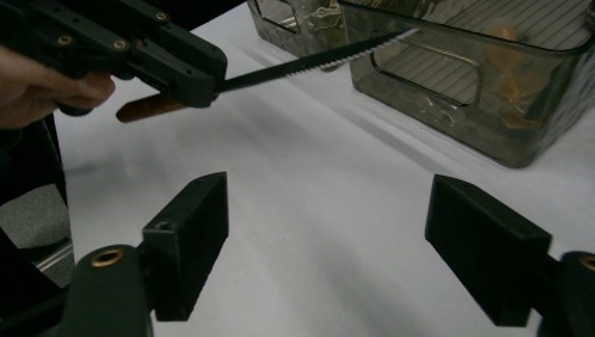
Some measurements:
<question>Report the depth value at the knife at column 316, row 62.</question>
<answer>Roughly 15 cm.</answer>
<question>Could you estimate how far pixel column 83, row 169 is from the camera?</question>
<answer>Looks like 31 cm.</answer>
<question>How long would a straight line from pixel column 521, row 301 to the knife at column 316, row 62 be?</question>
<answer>About 12 cm.</answer>
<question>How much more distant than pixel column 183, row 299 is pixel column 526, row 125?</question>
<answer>Approximately 9 cm.</answer>
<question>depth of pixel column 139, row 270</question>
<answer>The depth is 6 cm.</answer>
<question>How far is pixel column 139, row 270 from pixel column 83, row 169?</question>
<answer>roughly 31 cm</answer>
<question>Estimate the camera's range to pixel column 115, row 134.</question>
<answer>That's 34 cm.</answer>
